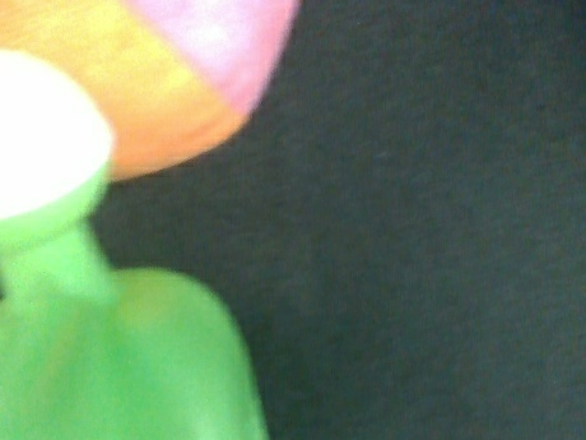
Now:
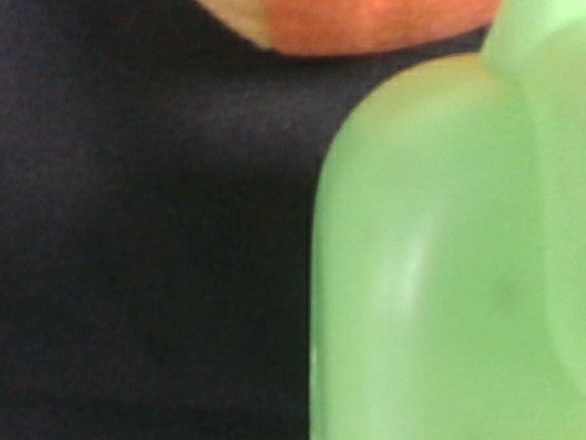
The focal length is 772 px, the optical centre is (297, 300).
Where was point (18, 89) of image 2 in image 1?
out of view
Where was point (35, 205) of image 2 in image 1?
out of view
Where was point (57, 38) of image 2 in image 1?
out of view
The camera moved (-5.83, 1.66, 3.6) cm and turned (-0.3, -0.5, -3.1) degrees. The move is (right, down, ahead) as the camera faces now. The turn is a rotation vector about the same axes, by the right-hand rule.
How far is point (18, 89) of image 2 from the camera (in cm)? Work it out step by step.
Same point in image 1: out of view, so can't triangulate
Depth ≈ 18.8 cm
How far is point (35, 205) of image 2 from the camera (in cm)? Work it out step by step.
Same point in image 1: out of view, so can't triangulate
Depth ≈ 18.9 cm
